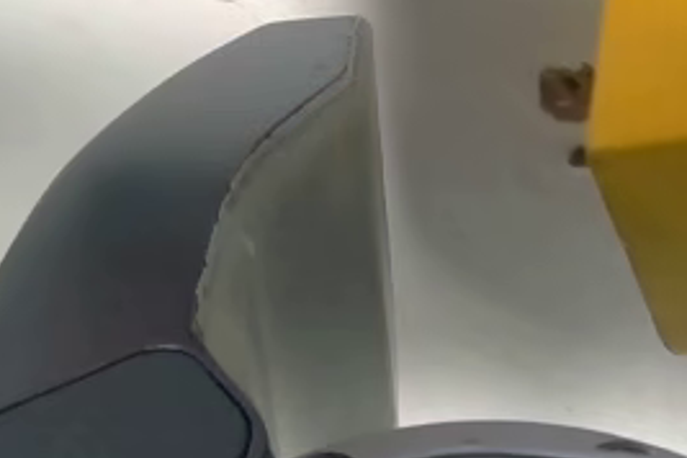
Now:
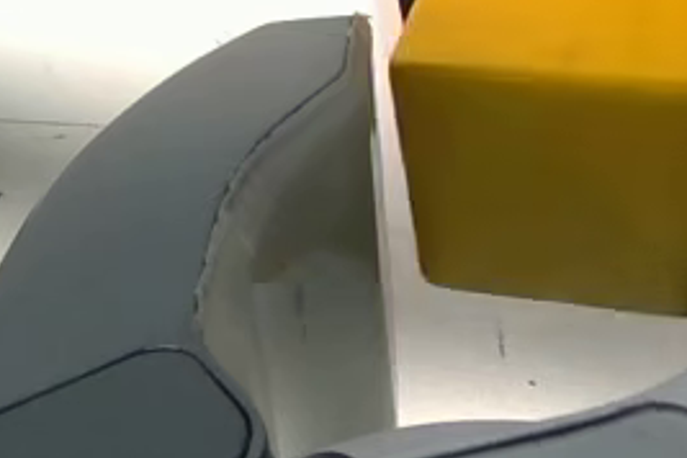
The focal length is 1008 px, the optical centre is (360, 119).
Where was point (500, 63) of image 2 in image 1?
moved
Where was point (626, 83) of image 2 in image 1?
moved
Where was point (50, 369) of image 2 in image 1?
on the gripper
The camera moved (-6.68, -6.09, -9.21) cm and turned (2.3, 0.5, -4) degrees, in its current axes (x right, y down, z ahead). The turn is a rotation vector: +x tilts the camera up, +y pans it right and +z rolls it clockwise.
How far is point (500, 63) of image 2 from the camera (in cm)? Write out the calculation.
Match in image 1: it moved, so can't triangulate
Depth by eye ≈ 11.4 cm
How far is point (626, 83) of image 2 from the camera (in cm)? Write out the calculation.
Match in image 1: it moved, so can't triangulate
Depth by eye ≈ 10.9 cm
